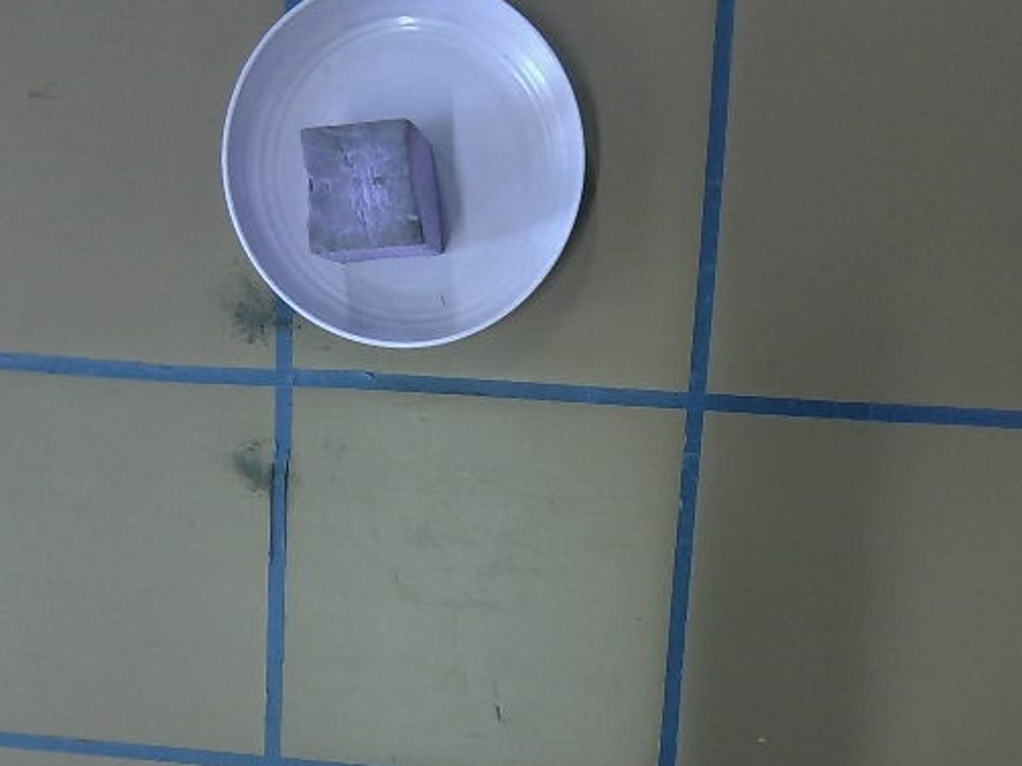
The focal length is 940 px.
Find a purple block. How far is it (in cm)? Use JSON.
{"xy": [374, 206], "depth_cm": 47.8}
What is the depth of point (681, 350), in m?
0.536
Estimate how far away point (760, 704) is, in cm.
55.5
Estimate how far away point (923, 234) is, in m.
0.519
